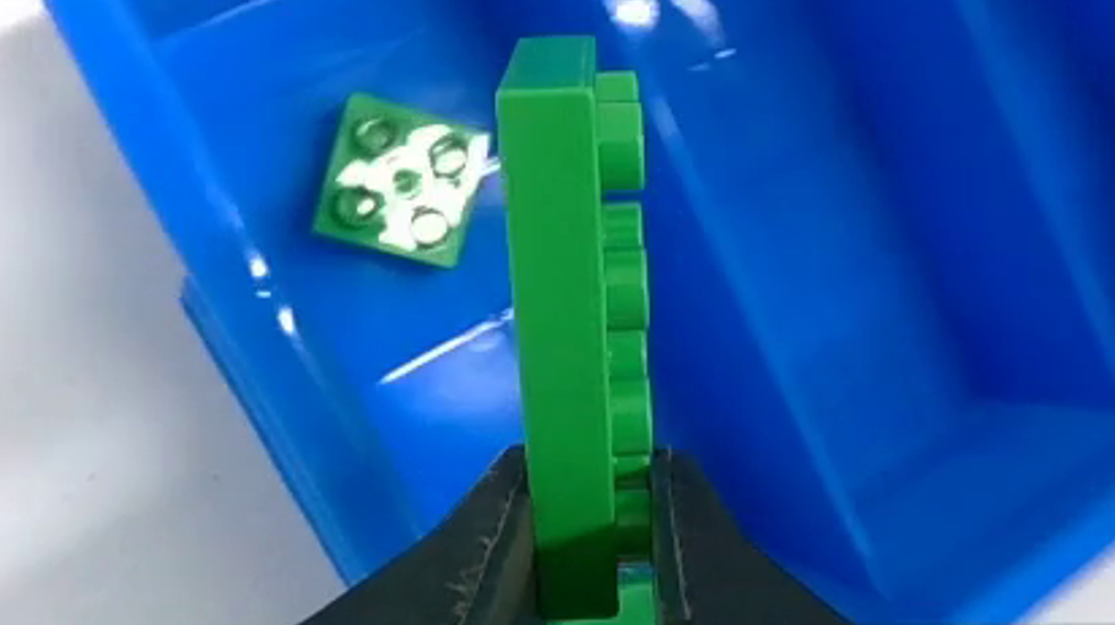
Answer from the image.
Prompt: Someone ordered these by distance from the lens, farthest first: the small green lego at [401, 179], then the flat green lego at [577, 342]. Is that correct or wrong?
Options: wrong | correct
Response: correct

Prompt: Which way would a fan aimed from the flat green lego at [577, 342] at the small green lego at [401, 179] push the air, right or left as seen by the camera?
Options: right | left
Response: left

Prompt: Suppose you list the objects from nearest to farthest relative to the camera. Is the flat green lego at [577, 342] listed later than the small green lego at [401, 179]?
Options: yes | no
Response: no

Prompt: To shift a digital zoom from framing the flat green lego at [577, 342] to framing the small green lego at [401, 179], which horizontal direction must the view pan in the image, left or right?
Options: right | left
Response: left

